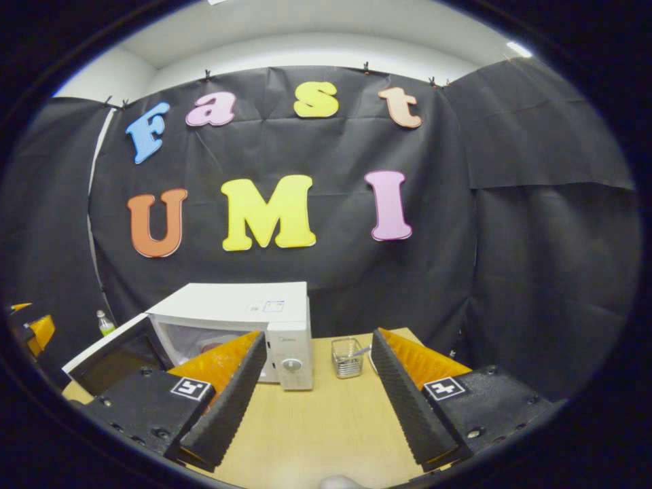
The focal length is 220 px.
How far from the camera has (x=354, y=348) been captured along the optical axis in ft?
1.886

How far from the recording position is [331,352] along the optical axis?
61.8 cm

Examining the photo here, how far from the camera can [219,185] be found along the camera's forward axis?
0.728 m

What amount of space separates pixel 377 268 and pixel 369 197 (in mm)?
307

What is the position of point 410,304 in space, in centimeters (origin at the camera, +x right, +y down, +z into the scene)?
(36.5, 28.7, 84.7)

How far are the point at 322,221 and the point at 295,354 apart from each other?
53.5 cm

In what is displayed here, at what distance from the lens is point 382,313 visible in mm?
839

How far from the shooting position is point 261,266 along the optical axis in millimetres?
779

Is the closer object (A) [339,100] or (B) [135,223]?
(B) [135,223]

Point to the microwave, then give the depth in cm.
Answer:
(242, 309), 46.7 cm

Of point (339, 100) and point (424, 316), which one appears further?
point (424, 316)

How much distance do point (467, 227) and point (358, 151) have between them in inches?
23.41

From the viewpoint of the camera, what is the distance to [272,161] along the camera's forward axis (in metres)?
0.744

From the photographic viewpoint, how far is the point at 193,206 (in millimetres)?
702

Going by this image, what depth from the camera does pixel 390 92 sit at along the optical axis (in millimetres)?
737

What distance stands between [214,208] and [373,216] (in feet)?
1.965

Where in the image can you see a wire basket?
(348, 356)

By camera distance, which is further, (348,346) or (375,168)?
(375,168)

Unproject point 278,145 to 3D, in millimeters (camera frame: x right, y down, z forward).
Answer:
(-173, -433, 735)
